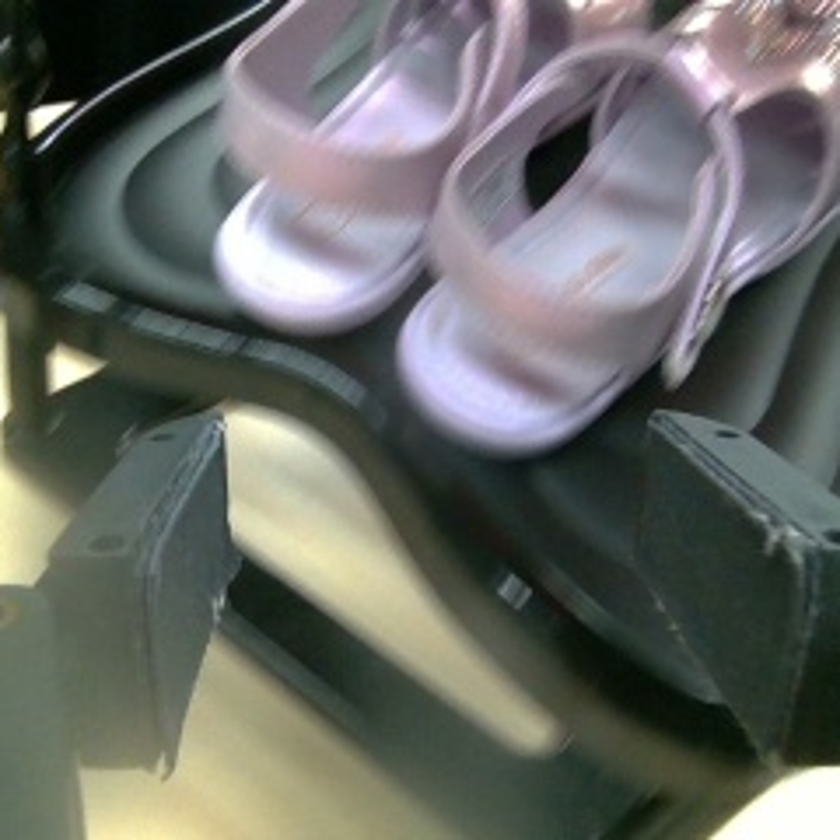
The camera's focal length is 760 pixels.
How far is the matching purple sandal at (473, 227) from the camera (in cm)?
20.9
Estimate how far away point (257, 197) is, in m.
0.207
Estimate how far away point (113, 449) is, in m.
0.291
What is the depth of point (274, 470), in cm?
31.4
